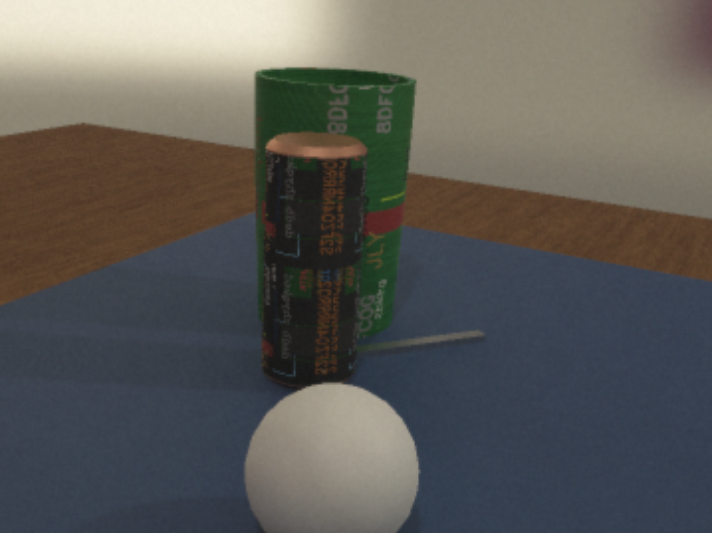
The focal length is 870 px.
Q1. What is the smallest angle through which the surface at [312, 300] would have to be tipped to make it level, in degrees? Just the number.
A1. 90

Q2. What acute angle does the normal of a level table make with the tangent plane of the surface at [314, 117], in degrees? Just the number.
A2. 1

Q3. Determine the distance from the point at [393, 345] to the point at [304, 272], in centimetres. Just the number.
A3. 10.3

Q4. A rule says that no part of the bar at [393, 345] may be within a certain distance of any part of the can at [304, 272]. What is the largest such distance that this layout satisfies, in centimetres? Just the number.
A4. 0.4

